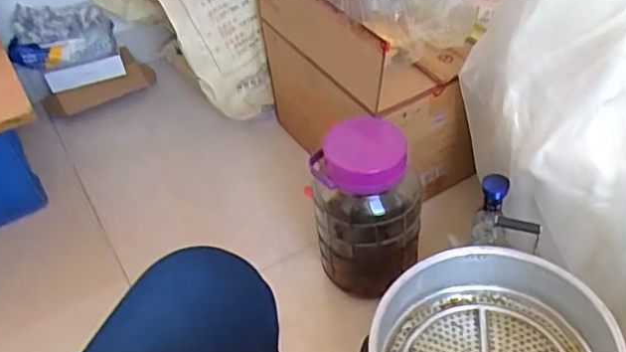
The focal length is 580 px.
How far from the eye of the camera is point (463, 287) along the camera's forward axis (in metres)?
0.889

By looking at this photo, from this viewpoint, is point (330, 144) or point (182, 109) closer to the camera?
point (330, 144)

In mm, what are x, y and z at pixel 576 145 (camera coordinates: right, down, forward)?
(361, -41, 763)

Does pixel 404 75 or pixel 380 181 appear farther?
pixel 404 75

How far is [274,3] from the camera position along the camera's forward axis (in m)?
1.105

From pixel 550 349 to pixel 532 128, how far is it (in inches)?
12.88

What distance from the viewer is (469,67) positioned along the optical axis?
0.955m

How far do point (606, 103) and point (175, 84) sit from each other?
1143mm

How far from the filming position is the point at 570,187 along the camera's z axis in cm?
79.5

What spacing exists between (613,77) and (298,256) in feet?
2.148

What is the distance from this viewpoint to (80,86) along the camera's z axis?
1.474 meters

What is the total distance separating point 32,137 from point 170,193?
409mm

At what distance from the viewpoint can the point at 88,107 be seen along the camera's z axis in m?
1.507

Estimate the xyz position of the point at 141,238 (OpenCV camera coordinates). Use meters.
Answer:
(-0.354, 0.132, 1.242)

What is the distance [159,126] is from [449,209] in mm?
728

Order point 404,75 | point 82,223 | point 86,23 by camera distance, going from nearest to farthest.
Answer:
point 404,75, point 82,223, point 86,23

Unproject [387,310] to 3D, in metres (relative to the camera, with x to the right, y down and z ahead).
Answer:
(0.107, 0.192, 0.810)

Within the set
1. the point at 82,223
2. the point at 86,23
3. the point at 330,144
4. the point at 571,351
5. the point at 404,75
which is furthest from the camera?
the point at 86,23

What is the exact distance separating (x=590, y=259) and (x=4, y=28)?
1.333m

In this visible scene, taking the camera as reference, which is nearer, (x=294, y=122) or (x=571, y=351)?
(x=571, y=351)

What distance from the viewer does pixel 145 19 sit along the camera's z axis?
152.8cm

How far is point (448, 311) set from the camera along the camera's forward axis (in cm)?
88.5

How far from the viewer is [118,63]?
57.85 inches
